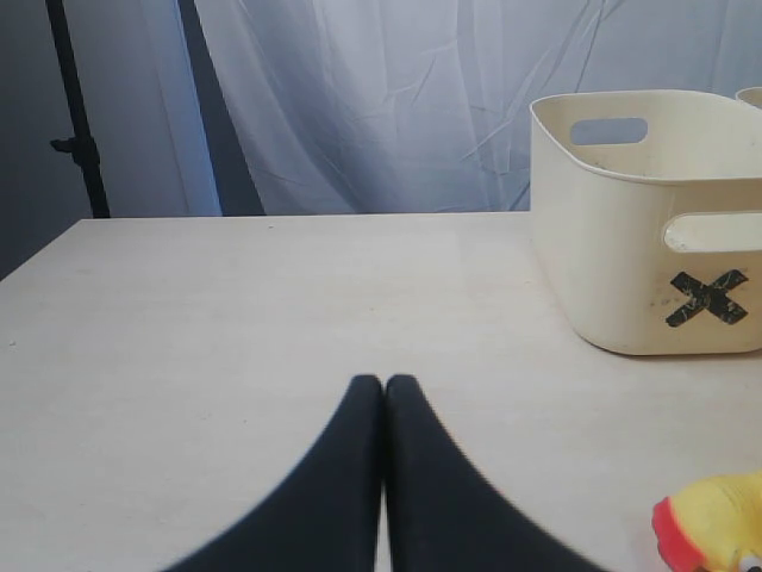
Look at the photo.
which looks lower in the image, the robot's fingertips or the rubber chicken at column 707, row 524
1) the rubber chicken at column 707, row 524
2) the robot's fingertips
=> 1) the rubber chicken at column 707, row 524
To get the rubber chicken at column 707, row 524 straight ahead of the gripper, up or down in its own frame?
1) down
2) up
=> 1) down
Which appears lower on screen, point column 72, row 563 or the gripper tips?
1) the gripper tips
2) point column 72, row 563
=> 2) point column 72, row 563
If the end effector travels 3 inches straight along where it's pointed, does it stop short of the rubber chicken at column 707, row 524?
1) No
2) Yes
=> 2) Yes
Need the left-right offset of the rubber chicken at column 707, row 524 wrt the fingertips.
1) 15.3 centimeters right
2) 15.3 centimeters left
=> 1) 15.3 centimeters right
